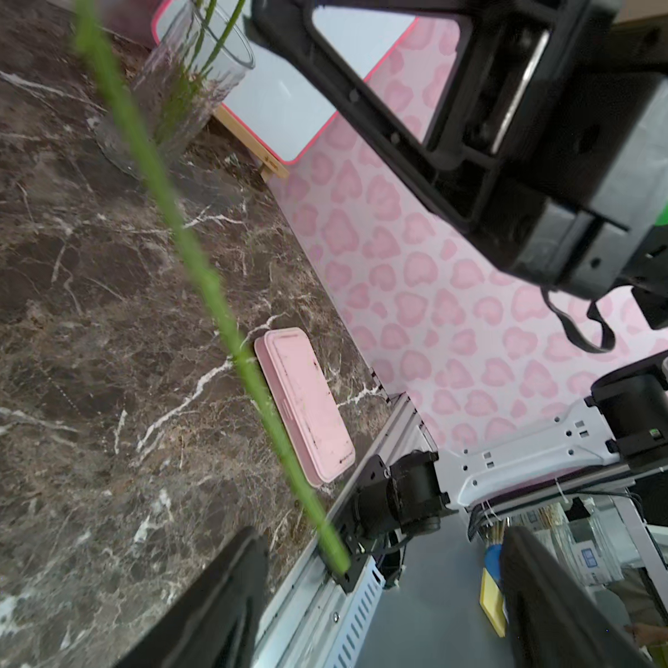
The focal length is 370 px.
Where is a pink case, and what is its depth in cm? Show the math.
Position in the image: (294, 377)
Edge pixels: (275, 330), (336, 477)
Span in pixels = sqrt((336 - 275)^2 + (477 - 330)^2) = 159 px
Real span ≈ 20.3 cm
Depth = focal length * real span / span in pixels = 370 * 20.3 / 159 = 47.2 cm
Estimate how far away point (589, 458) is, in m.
0.395
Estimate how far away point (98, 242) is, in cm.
39.1
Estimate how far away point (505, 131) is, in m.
0.099
